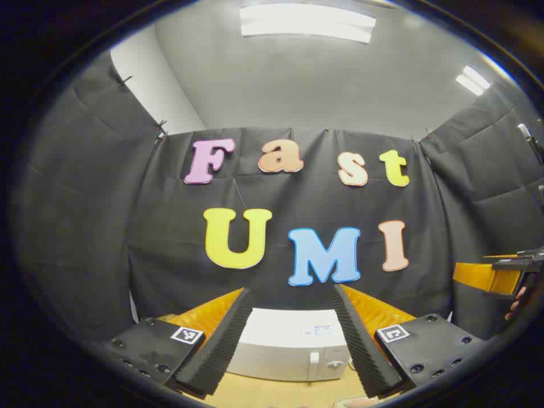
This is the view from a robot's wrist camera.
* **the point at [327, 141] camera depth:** 108.8 centimeters
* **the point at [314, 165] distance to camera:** 101.1 centimeters
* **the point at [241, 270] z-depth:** 80.9 centimeters
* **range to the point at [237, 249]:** 84.7 centimeters
